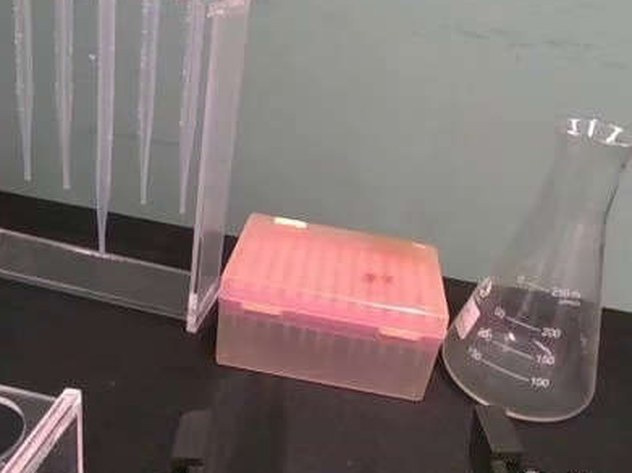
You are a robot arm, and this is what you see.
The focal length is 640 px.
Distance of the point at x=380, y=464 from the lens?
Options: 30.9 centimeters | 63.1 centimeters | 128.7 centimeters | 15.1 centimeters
30.9 centimeters
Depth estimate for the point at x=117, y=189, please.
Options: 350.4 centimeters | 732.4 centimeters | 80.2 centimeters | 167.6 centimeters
80.2 centimeters
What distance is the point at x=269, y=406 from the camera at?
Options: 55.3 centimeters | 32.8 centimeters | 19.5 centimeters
32.8 centimeters
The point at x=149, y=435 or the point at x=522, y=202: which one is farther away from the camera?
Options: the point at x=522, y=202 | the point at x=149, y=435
the point at x=522, y=202
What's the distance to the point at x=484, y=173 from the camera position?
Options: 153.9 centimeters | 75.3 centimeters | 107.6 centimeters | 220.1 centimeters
75.3 centimeters
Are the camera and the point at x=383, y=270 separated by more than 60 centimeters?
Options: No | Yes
No
